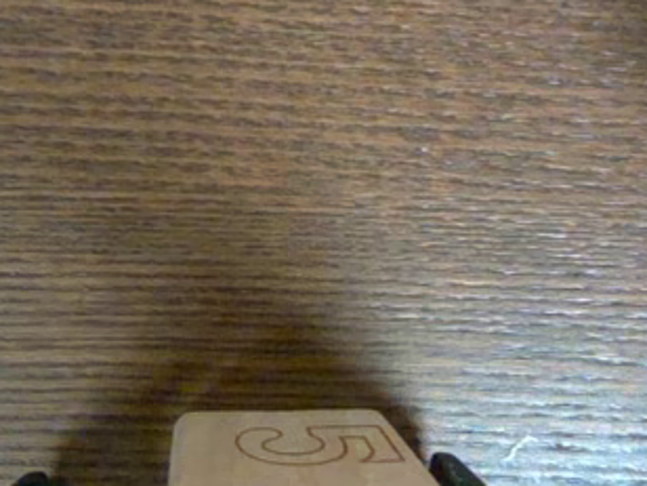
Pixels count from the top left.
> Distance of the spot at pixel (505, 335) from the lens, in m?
0.104 m
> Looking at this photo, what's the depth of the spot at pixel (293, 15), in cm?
9.6 cm
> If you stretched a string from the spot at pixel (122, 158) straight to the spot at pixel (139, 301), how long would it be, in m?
0.020 m
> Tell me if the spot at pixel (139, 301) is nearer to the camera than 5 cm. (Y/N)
N
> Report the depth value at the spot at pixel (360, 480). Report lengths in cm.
7.6 cm
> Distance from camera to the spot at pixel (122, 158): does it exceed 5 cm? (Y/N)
Y
